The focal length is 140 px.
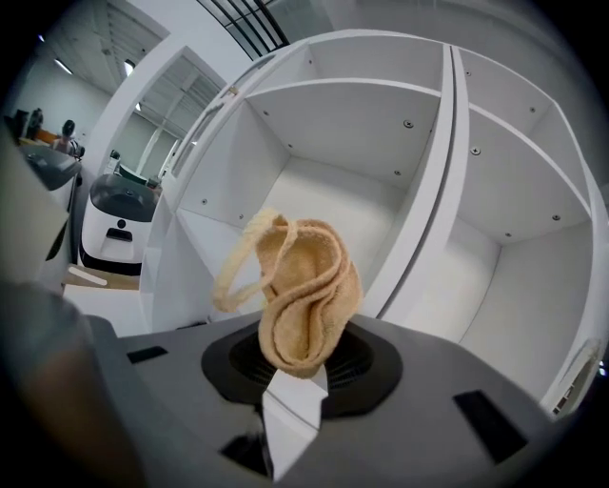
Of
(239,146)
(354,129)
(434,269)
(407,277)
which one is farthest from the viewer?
(239,146)

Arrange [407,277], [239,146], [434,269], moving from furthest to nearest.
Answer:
[239,146]
[434,269]
[407,277]

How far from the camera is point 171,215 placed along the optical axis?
10.54 inches

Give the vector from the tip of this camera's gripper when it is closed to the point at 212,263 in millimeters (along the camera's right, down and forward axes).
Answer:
(-117, -22, 68)

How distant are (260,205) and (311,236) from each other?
41.9 cm

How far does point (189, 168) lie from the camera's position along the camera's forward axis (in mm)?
250

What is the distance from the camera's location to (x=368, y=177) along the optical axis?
340 mm

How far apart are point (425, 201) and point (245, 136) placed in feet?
1.334

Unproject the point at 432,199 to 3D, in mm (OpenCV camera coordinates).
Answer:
(92, -29, 81)

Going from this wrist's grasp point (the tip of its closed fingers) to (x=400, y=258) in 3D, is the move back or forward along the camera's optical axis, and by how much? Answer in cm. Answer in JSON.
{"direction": "back", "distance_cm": 2.1}

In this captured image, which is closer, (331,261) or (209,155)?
(331,261)

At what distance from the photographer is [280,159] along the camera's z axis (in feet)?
1.431

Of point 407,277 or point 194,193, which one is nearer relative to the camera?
point 407,277

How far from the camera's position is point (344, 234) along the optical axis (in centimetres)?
34.7

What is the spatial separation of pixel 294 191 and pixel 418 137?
0.343 m

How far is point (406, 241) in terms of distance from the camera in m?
0.085

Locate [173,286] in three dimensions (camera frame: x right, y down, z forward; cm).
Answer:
(-38.7, 13.7, 32.9)

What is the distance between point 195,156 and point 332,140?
1.016ft

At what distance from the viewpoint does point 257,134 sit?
33.0cm

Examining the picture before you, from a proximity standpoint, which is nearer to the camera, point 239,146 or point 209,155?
point 209,155

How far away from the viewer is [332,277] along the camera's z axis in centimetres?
8.9

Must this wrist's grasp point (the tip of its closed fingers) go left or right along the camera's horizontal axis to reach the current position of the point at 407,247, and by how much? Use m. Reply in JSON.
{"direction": "right", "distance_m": 0.076}

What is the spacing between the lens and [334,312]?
7.8 cm

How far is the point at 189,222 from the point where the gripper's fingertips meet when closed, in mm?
276

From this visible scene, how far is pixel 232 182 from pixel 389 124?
14.80 inches

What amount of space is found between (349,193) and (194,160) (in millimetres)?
382

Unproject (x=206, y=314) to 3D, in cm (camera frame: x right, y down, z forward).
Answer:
(-39.6, 29.8, 47.8)
